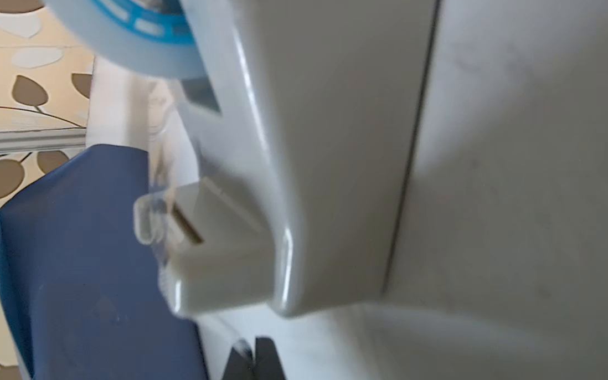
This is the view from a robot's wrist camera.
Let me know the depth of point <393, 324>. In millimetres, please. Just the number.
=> 88
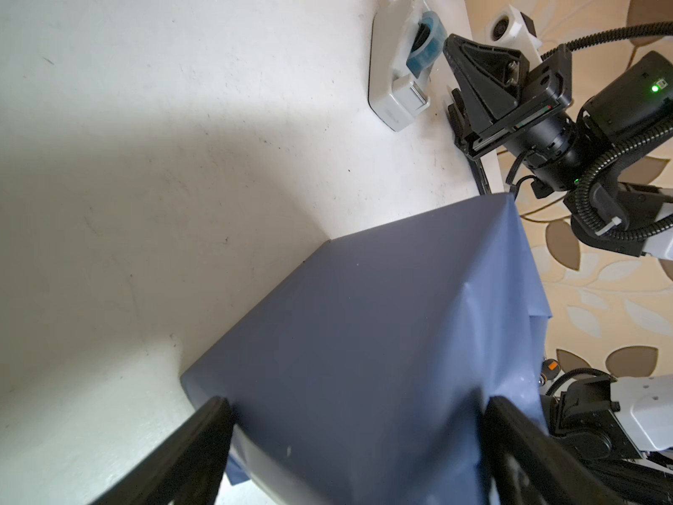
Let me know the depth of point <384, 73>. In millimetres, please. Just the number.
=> 266
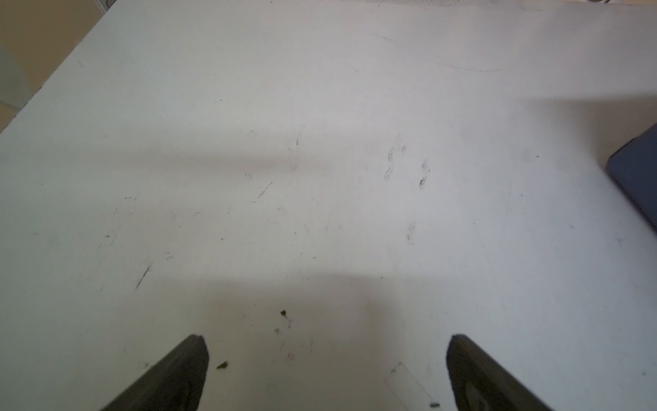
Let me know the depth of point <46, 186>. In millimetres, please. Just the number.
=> 167
